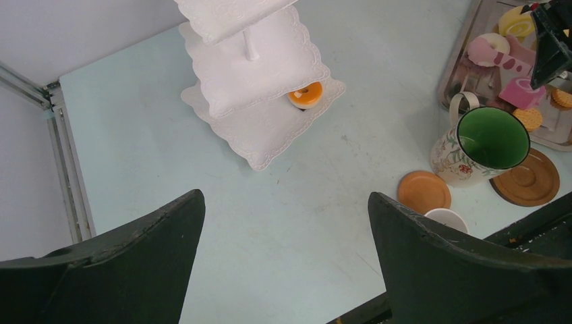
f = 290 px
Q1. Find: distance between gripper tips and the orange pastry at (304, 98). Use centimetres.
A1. 42.7 centimetres

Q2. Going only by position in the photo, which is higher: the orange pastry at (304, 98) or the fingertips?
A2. the orange pastry at (304, 98)

